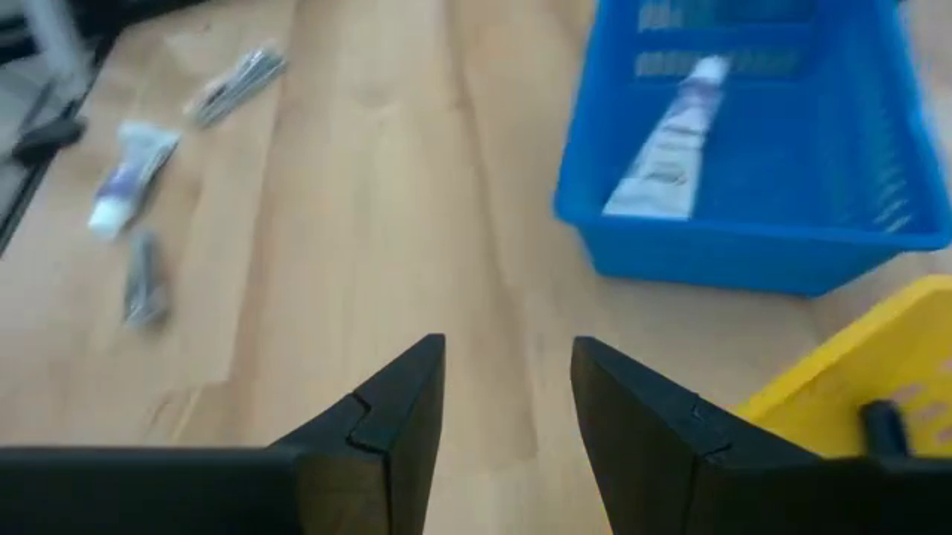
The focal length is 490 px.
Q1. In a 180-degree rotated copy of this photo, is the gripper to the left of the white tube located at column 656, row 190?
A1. no

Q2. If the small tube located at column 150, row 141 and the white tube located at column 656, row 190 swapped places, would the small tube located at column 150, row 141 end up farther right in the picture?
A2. yes

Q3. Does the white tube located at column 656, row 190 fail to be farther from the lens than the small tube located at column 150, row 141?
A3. yes

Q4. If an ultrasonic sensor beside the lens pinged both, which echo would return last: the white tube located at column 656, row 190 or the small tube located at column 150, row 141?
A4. the small tube

